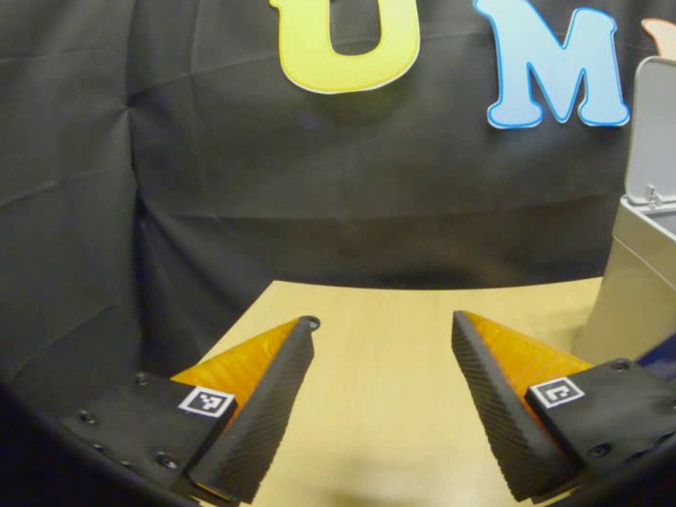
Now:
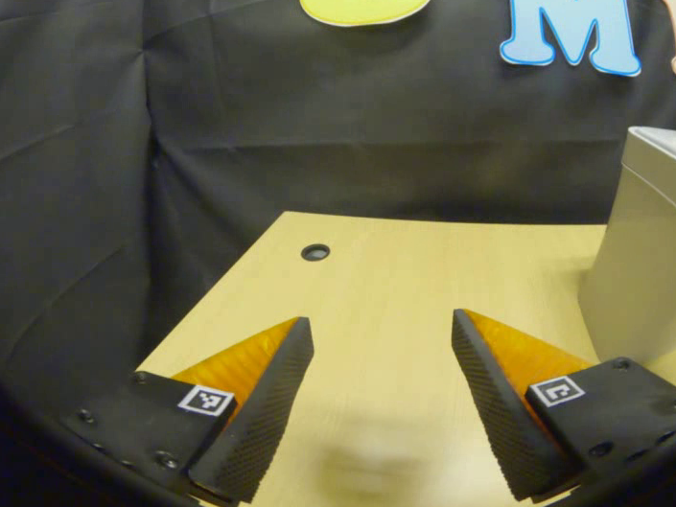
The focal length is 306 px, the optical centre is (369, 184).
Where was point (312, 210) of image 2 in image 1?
[301, 280]
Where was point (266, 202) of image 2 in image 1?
[254, 271]
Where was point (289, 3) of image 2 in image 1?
[272, 65]
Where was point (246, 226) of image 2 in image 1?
[237, 293]
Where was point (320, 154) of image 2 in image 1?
[307, 225]
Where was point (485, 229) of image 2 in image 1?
[477, 295]
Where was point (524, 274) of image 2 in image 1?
hidden
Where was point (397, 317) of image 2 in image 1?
[390, 392]
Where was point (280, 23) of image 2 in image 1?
[264, 87]
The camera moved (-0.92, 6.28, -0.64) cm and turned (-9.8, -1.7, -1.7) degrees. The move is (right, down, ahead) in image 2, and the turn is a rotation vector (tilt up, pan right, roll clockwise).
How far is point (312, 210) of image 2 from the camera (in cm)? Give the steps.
Same point in image 1: (301, 280)
Lens distortion: too large to triangulate
Estimated depth ≈ 77.1 cm
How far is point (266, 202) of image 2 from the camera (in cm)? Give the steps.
Same point in image 1: (254, 271)
Lens distortion: too large to triangulate
Estimated depth ≈ 79.1 cm
